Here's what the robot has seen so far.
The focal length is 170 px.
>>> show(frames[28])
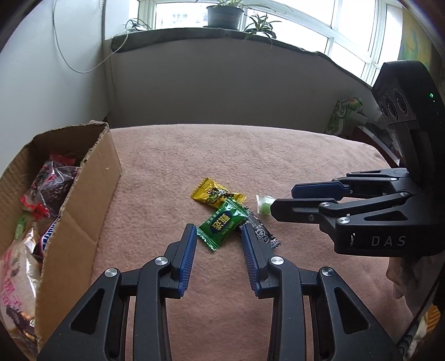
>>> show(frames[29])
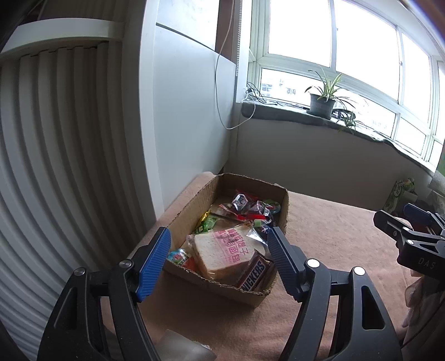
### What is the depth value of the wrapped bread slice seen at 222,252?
~23.8cm

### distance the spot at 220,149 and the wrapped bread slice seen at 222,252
~56.8cm

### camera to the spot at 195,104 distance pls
~41.5cm

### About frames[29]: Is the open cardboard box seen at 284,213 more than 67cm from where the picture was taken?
no

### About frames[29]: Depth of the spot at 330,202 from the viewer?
~43.1cm

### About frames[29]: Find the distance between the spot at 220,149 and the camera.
~74.4cm

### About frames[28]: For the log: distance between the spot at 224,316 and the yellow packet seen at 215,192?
~11.2cm

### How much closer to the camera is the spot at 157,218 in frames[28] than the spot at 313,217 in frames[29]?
23.0cm

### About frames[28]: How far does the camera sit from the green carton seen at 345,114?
~65.9cm

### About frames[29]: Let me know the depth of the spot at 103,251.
~35.4cm

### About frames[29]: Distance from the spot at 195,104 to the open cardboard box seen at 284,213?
~34.6cm

